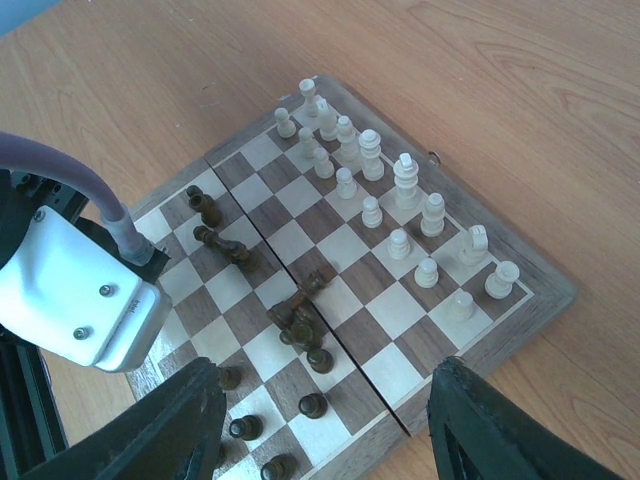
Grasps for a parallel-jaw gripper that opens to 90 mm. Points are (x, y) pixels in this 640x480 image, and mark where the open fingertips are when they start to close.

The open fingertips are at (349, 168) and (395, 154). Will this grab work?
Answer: Yes

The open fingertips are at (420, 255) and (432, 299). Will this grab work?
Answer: Yes

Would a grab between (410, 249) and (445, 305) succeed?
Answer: No

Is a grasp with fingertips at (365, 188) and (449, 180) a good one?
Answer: Yes

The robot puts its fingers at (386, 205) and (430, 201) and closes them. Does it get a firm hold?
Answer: No

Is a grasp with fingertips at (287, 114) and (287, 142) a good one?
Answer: Yes

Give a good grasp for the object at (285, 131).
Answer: [[270, 127], [303, 130]]

